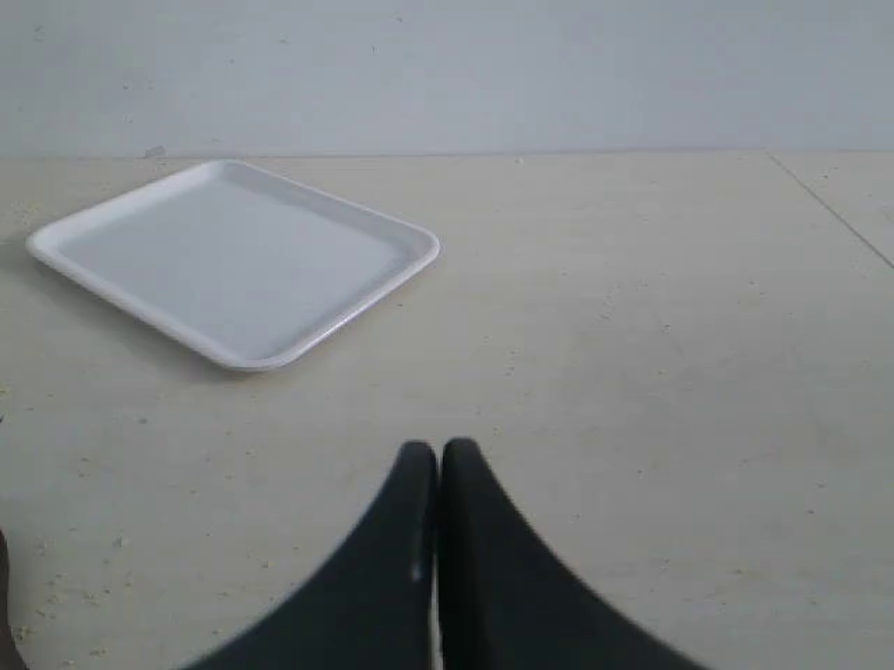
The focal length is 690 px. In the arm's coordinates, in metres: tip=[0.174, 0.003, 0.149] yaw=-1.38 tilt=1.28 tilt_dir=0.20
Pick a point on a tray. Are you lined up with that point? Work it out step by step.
Tray: at (231, 267)
Going straight down, the gripper lands: below the picture
Offset right in the picture: about -0.152 m
Offset up in the picture: about 0.338 m
Picture right, in the arm's axes = (cos(yaw), sin(yaw)) = (cos(-1.38), sin(-1.38)) = (0.190, -0.982)
Picture up, in the arm's axes = (-sin(yaw), cos(yaw)) = (0.982, 0.190)
Move = offset right * picture right + offset up * picture up = -0.152 * (0.190, -0.982) + 0.338 * (0.982, 0.190) = (0.303, 0.213) m
Goal = tip + move = (0.174, 0.003) + (0.303, 0.213) = (0.477, 0.216) m
Distance to move = sqrt(0.303^2 + 0.213^2) = 0.370 m
Lined up (within 0.02 m)? 0.370 >= 0.02, so no
